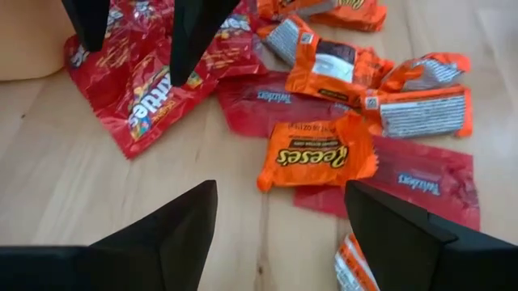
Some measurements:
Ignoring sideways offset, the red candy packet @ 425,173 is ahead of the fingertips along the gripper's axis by 6 cm.
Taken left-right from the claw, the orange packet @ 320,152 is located 3 cm right.
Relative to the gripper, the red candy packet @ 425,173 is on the right.
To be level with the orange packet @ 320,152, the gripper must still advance 6 cm.
